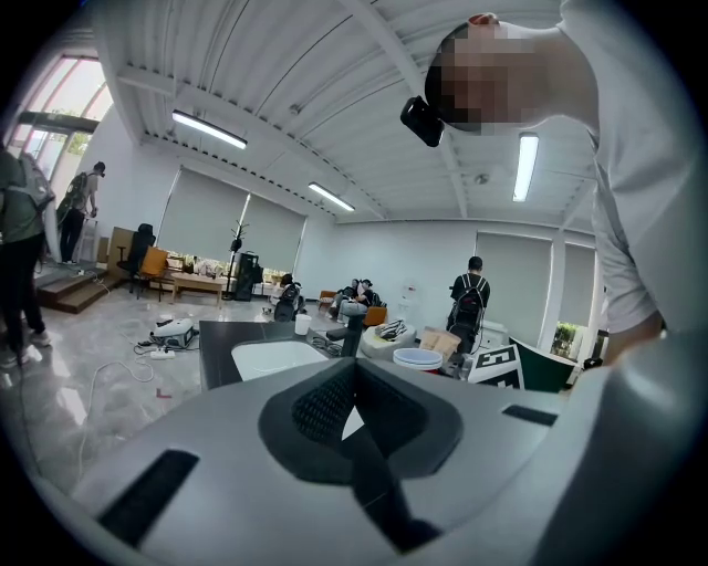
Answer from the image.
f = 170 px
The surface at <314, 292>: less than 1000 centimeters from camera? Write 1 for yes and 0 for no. 1
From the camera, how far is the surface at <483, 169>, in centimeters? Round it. Somewhere near 171 centimeters.
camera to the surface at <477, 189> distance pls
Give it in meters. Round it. It's about 2.17 meters away.
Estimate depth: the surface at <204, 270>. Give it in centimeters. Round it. 295 centimeters.
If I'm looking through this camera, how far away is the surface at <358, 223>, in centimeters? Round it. Around 467 centimeters.
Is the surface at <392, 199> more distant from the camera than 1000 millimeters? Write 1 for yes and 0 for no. 1
